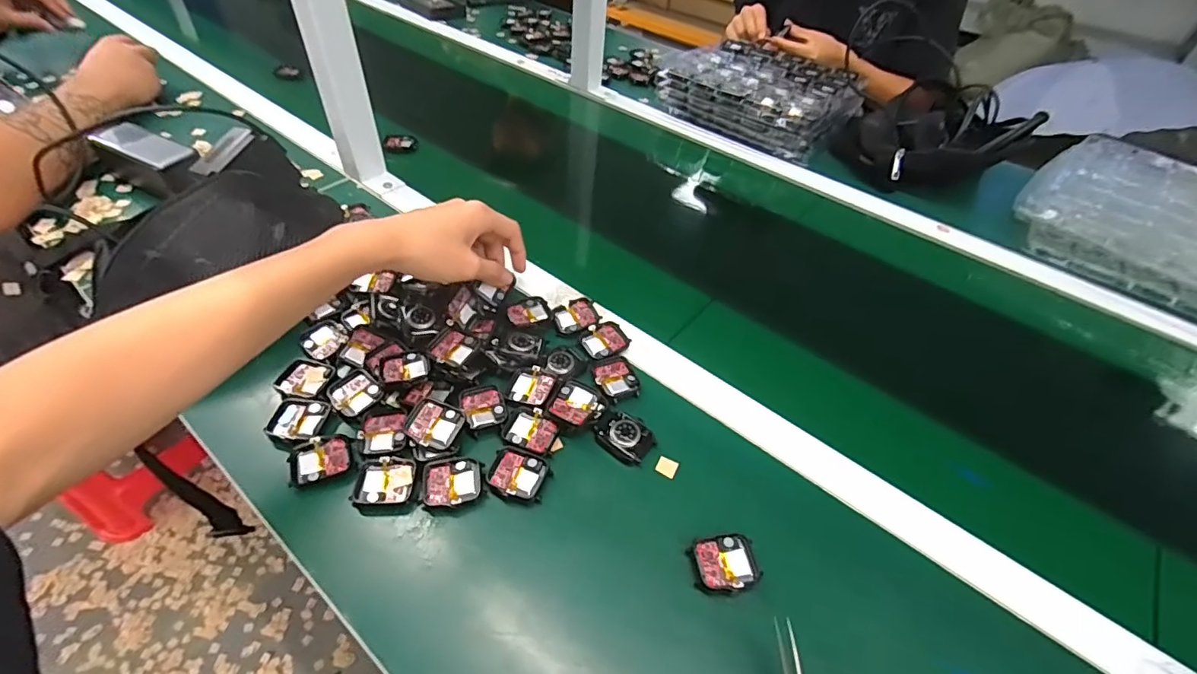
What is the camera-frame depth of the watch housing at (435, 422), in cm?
42.6
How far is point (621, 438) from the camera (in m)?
0.436
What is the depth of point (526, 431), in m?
0.433
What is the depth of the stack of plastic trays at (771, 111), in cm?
89.6
